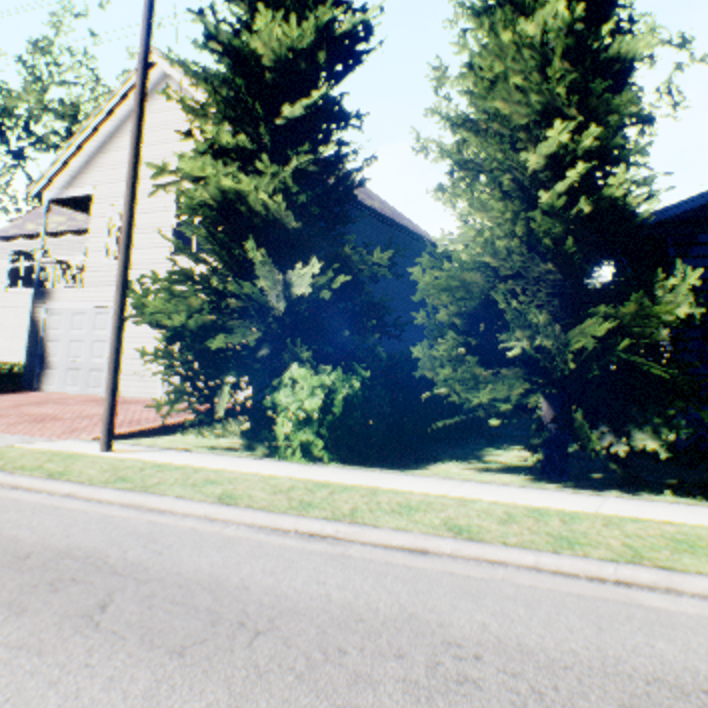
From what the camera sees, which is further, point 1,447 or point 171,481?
point 1,447

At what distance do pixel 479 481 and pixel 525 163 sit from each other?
4.72 m

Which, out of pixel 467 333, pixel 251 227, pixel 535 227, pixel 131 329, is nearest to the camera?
pixel 535 227

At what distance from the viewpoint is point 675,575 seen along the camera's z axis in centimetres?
486

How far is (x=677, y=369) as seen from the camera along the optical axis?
909 cm

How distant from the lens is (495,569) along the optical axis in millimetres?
5336

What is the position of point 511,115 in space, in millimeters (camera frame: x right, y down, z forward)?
(2498, -3815, 9618)

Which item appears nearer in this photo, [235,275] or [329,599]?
[329,599]

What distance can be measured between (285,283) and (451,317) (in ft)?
9.91

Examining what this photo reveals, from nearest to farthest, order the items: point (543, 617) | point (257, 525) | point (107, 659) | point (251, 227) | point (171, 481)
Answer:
1. point (107, 659)
2. point (543, 617)
3. point (257, 525)
4. point (171, 481)
5. point (251, 227)

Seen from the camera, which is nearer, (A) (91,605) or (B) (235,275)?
(A) (91,605)

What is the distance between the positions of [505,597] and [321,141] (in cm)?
1003

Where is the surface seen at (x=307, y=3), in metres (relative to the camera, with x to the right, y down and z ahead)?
(-0.88, -6.68, 11.44)

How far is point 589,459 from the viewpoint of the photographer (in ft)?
38.6

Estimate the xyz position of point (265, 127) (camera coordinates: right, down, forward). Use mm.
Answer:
(-1693, -4423, 11976)

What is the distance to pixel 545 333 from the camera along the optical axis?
325 inches

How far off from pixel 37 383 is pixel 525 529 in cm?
2043

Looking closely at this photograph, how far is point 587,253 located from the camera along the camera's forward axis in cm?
983

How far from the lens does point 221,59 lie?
11.8 m

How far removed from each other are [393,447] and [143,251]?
41.9ft

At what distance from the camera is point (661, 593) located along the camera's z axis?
4.83 metres

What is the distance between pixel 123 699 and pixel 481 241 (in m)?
7.86

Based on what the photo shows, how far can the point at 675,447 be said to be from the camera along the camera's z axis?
40.9ft
